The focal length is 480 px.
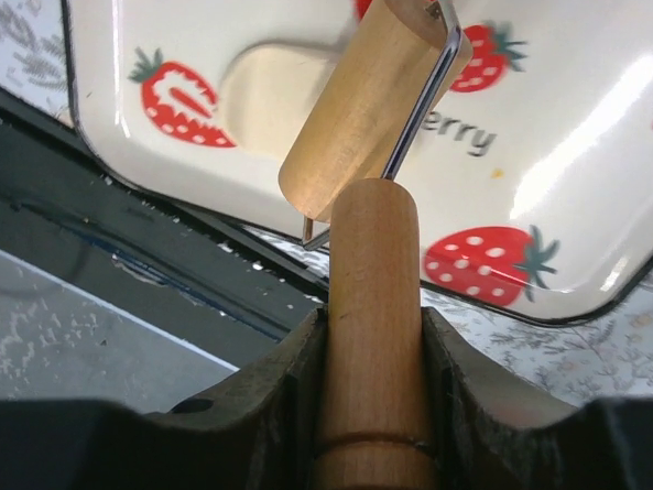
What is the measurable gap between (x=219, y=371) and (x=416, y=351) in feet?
1.18

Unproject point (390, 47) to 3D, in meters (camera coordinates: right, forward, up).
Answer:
(0.021, 0.157, 0.065)

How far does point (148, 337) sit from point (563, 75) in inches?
14.94

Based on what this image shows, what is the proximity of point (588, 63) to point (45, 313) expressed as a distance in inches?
18.00

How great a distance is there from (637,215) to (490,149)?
100 mm

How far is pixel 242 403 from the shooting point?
76 mm

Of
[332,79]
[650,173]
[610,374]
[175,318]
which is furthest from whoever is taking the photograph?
[175,318]

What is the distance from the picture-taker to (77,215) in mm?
365

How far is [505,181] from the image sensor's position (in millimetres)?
273

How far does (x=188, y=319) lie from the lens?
1.335 ft

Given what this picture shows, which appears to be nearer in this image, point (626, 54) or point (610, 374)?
point (626, 54)

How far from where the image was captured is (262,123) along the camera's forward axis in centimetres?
28.3

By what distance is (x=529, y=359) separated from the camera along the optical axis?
36.1 centimetres

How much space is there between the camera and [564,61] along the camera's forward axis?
0.746ft

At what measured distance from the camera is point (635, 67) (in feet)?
0.73

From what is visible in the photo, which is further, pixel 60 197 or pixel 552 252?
pixel 60 197

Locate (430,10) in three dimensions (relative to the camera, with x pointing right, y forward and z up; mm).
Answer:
(36, 163, 81)
